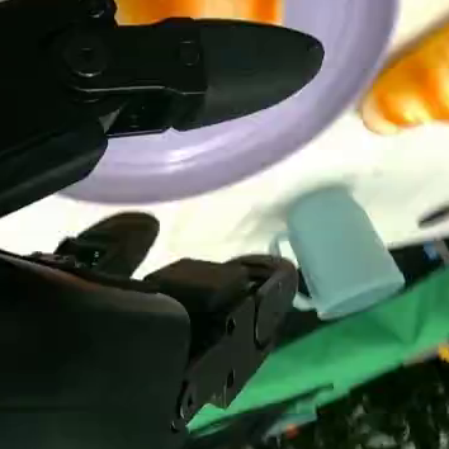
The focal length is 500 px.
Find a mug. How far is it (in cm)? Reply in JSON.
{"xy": [348, 266], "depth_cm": 41.1}
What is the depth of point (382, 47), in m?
0.255
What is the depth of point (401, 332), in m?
0.971
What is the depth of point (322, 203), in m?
0.436
